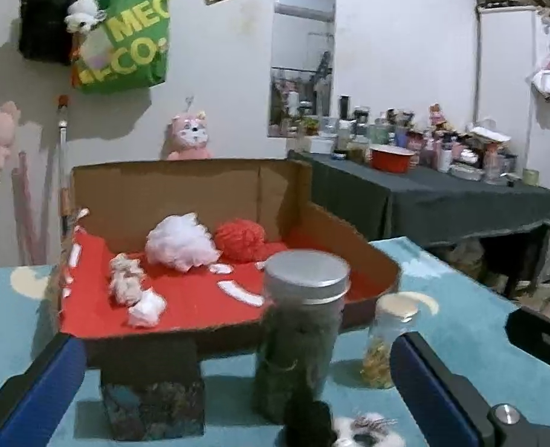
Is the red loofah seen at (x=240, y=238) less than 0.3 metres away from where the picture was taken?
no
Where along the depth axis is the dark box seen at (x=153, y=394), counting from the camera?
It's 0.210 metres away.
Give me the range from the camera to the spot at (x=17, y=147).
Approximately 1.133 metres.
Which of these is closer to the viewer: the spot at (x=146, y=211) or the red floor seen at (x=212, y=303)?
Should be the red floor seen at (x=212, y=303).
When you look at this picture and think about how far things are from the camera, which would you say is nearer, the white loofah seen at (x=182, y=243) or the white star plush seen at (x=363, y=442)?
Should be the white star plush.
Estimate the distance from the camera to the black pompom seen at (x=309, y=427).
The camera is 0.225 metres from the black pompom seen at (x=309, y=427).
